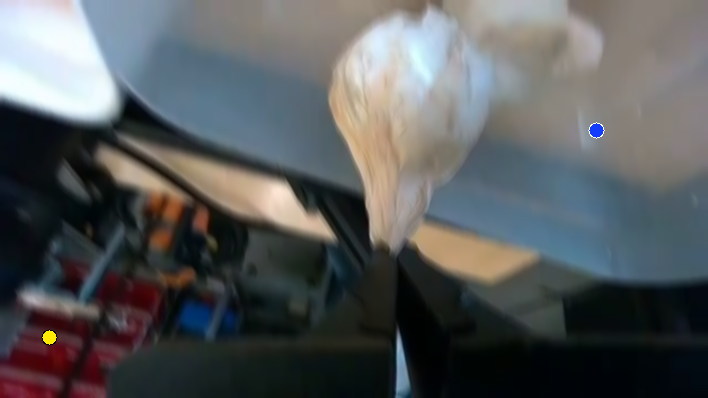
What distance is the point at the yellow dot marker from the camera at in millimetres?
2833 millimeters
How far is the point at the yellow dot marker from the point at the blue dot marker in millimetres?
3863 millimeters
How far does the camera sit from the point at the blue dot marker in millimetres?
177 millimeters
